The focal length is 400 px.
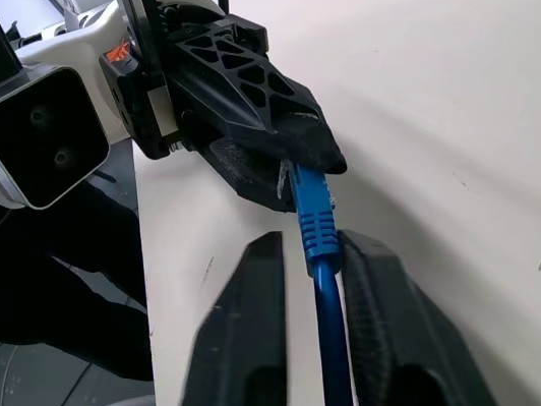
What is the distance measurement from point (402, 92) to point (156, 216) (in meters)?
0.177

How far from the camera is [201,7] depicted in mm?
171

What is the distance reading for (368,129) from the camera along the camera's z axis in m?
0.212

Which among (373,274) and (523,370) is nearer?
(373,274)

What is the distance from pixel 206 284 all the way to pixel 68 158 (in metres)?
0.099

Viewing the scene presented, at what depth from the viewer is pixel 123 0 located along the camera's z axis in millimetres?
130

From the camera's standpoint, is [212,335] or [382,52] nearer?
[212,335]

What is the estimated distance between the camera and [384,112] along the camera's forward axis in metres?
0.214

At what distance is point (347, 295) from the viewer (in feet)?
0.259

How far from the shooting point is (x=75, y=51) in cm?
15.8

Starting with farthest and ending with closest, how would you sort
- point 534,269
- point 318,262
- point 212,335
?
1. point 534,269
2. point 318,262
3. point 212,335

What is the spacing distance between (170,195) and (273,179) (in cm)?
17.9

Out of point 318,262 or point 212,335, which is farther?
point 318,262

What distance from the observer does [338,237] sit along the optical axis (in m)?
0.094

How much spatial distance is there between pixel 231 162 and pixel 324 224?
51 mm

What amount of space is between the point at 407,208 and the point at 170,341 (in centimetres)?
13.4

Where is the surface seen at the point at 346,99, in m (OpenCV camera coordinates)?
(0.045, -0.061, 0.237)

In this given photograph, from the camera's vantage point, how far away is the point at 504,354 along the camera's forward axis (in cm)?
12.3

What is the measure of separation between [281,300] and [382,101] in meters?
0.175

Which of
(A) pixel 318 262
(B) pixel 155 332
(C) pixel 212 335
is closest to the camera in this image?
(C) pixel 212 335

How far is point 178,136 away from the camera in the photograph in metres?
0.159

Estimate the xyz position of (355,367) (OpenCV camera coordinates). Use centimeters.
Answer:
(1.6, 3.0, 7.3)

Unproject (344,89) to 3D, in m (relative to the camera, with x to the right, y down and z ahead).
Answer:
(0.045, -0.069, 0.245)
